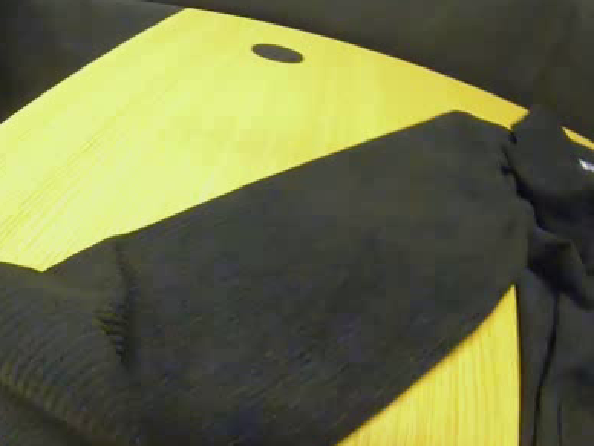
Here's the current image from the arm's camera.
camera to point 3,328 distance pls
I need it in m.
0.122
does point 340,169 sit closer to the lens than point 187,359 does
No
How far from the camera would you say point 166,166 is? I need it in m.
0.247
